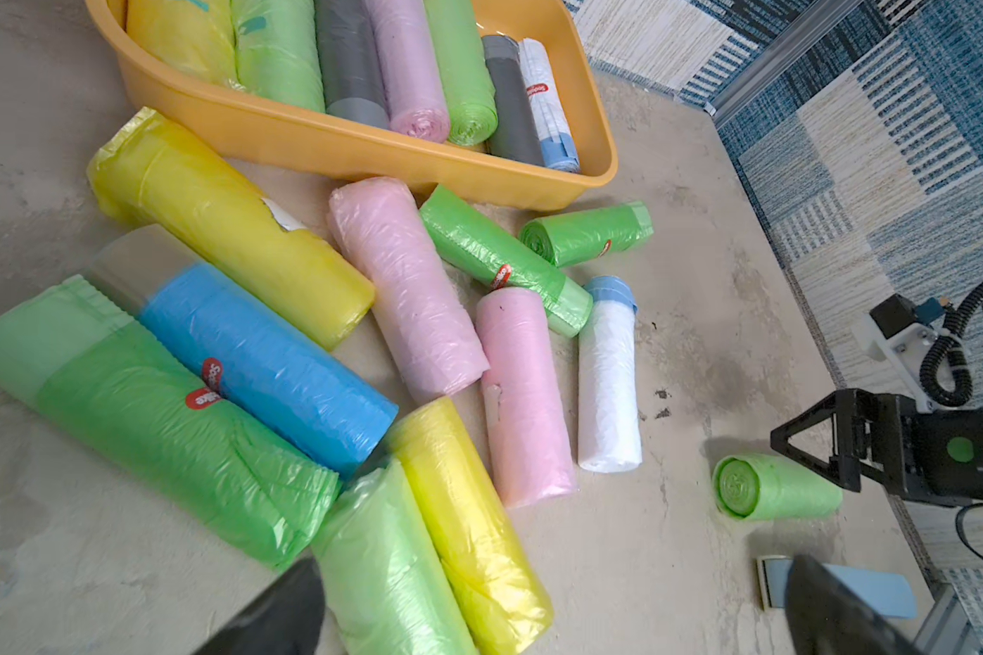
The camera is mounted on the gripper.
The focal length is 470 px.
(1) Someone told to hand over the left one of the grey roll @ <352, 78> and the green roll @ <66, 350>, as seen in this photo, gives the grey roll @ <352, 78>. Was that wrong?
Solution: yes
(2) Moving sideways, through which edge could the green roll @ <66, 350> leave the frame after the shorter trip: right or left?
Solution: left
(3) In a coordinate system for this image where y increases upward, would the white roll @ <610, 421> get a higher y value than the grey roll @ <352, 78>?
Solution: no
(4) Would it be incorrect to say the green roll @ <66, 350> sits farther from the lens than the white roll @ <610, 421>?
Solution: yes
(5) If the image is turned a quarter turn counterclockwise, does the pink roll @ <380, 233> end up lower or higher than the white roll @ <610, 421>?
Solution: lower
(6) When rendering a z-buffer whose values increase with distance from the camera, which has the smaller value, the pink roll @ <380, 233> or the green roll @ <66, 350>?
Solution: the green roll
